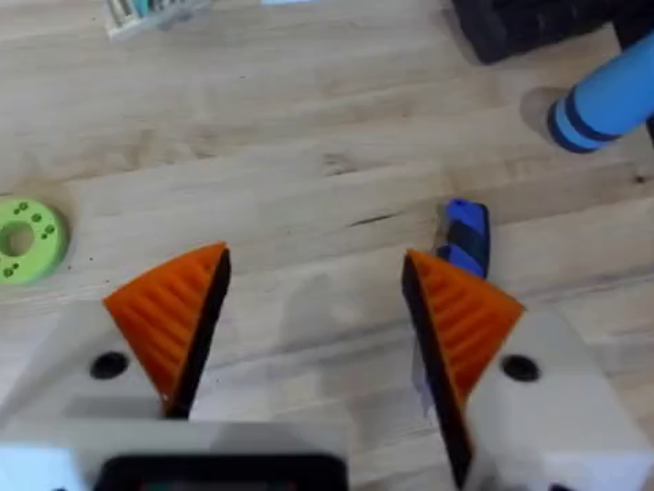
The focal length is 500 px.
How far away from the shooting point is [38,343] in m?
0.501

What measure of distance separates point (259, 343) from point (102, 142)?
28.1cm

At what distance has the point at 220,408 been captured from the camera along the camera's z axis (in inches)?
19.84

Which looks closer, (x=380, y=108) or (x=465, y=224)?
(x=465, y=224)

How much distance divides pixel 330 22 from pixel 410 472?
0.506 metres

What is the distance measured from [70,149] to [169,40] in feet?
0.557

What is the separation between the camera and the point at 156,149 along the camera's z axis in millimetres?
544

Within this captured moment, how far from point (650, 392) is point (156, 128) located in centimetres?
60.4

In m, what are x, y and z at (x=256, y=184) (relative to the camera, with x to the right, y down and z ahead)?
(-0.078, -0.067, 0.547)

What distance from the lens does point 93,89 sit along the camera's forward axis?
0.551 meters

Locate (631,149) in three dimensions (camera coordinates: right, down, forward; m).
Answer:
(0.351, -0.111, 0.592)

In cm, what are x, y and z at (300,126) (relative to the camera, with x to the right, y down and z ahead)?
(-3.1, -13.6, 56.3)

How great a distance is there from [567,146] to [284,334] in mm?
382

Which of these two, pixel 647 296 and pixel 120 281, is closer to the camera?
pixel 120 281

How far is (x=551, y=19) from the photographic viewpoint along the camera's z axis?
0.549 metres

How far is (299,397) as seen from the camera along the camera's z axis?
512 millimetres

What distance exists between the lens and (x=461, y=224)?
52.6cm

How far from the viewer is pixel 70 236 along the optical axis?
0.520 meters

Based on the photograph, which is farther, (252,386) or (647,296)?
(647,296)

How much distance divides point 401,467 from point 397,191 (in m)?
0.288

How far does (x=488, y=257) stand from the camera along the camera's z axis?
1.728 feet
